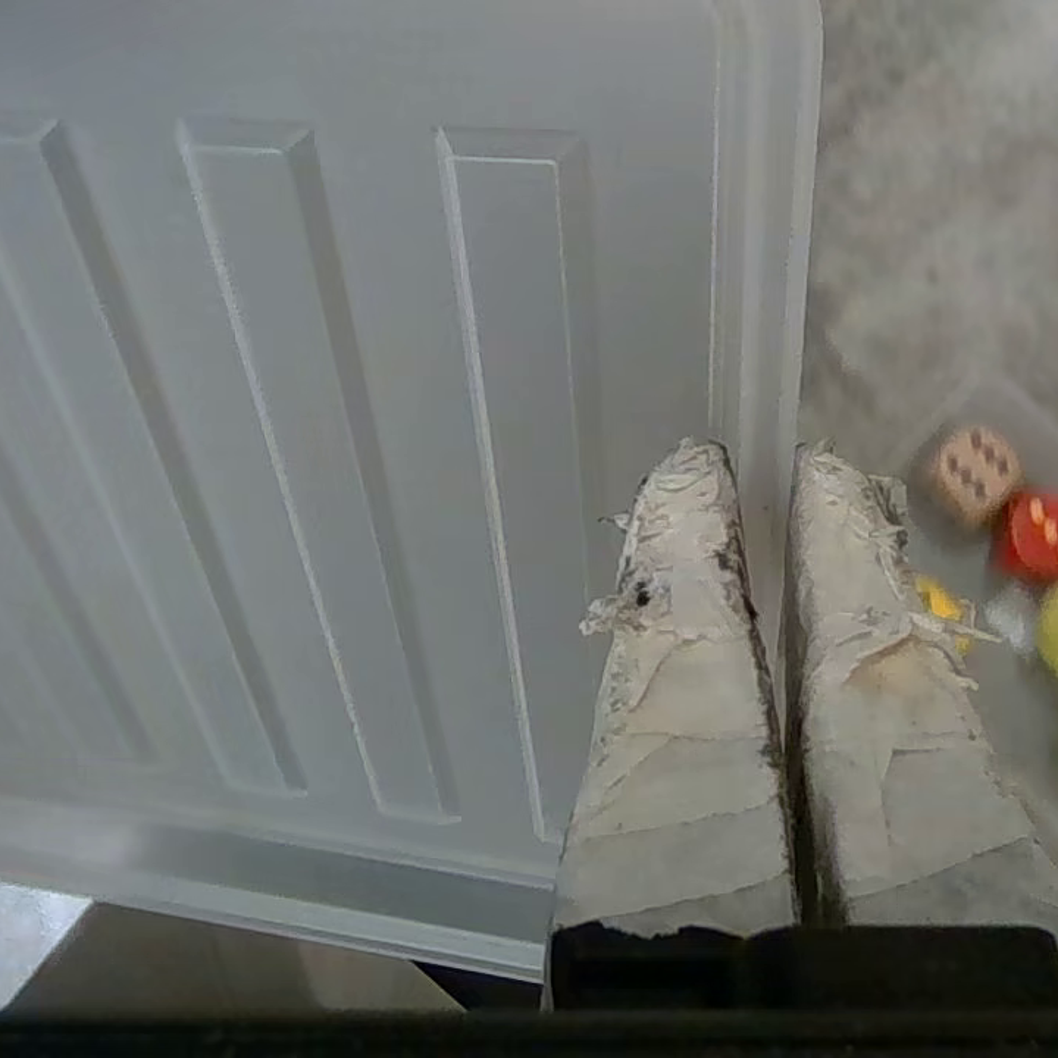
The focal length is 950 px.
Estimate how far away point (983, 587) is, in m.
0.61
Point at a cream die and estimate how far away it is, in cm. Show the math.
Location: (976, 475)
Edges: (943, 505), (1007, 441)
Apparent span = sqrt((1007 - 943)**2 + (505 - 441)**2) = 91 px
Real span ~ 5.4 cm
Depth = focal length * real span / apparent span = 950 * 5.4 / 91 = 56.4 cm
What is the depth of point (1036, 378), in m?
0.64
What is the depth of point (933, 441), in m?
0.63
